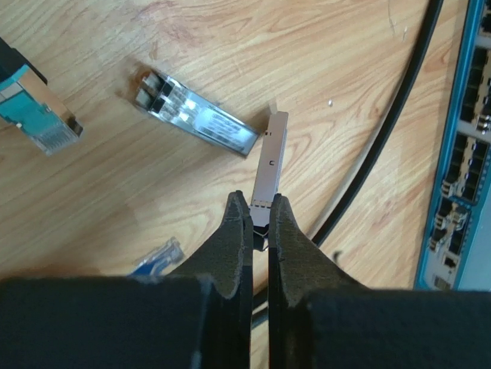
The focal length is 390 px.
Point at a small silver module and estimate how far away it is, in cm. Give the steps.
Position in the image: (165, 98)
Opposite edges: (185, 130), (205, 99)
Span in pixels = sqrt((205 - 185)^2 + (130 - 99)^2) = 37 px
Physical span: about 1.3 cm
Depth = focal length * physical span / span in pixels = 390 * 1.3 / 37 = 13.7 cm
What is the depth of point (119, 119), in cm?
13.0
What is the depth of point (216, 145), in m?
0.16
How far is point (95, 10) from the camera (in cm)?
11.2
